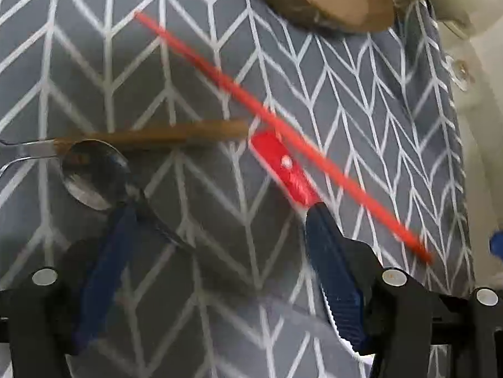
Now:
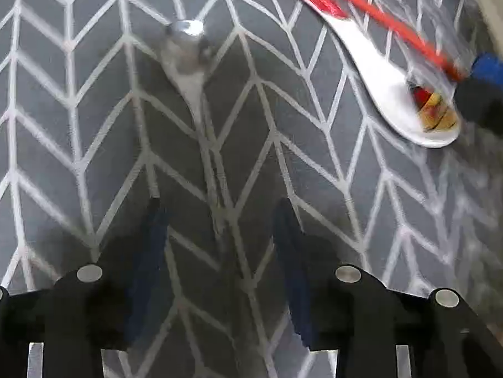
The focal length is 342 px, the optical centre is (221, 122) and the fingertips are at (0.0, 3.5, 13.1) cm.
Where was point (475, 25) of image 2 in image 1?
[451, 176]
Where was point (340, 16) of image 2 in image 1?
[312, 199]
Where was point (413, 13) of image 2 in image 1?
[391, 173]
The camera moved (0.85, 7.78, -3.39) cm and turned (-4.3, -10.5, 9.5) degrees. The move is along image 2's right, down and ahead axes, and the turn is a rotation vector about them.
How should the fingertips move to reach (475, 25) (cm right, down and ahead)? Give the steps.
Match in image 1: (451, 176)
Lens distortion: too large to triangulate
Depth by eye ≈ 22.3 cm
Right of the camera ≈ 21.7 cm
Down from the camera ≈ -8.3 cm
Offset = (right, down, depth) - fingertips = (21.7, -8.3, 22.3) - (0.0, 3.5, 13.1) = (21.7, -11.8, 9.2) cm
Would the fingertips close on that exact spot? no
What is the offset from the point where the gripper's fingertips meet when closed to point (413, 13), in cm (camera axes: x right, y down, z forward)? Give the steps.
Match in image 1: (391, 173)
Lens distortion: too large to triangulate
Depth by eye ≈ 21.3 cm
Right of the camera ≈ 14.1 cm
Down from the camera ≈ -8.0 cm
Offset = (right, down, depth) - fingertips = (14.1, -8.0, 21.3) - (0.0, 3.5, 13.1) = (14.1, -11.5, 8.2) cm
Would the fingertips close on that exact spot? no
